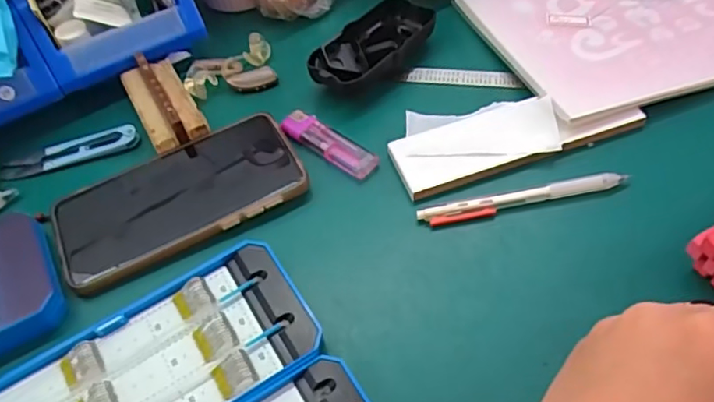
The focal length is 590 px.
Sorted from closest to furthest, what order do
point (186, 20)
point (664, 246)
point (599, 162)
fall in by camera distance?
point (664, 246), point (599, 162), point (186, 20)

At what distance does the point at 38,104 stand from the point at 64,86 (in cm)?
2.3

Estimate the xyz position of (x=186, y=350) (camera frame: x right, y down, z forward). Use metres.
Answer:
(-0.098, 0.086, 0.338)

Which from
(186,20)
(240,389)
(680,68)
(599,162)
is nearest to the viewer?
(240,389)

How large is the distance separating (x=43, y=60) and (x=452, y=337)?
365mm

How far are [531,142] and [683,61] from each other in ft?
0.498

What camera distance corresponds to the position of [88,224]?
2.464ft

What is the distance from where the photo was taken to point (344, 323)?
343 millimetres

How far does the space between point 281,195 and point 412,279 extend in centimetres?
10.4

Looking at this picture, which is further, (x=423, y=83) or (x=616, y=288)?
(x=423, y=83)

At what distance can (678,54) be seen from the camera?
1.483ft

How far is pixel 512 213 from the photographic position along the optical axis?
1.254 ft

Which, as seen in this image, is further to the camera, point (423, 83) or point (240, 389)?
point (423, 83)

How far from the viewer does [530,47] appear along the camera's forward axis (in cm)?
46.1

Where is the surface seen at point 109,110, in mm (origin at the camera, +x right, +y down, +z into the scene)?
(-212, -78, 506)

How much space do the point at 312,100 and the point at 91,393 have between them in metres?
0.265

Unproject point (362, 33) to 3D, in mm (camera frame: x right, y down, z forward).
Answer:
(4, -139, 492)

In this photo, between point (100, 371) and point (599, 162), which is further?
point (599, 162)

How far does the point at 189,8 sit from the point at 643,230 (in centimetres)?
38.3

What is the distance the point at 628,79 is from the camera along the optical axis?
0.435 metres

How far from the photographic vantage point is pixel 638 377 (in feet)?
0.648

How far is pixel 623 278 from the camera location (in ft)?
1.143

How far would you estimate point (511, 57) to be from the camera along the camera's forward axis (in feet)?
1.485
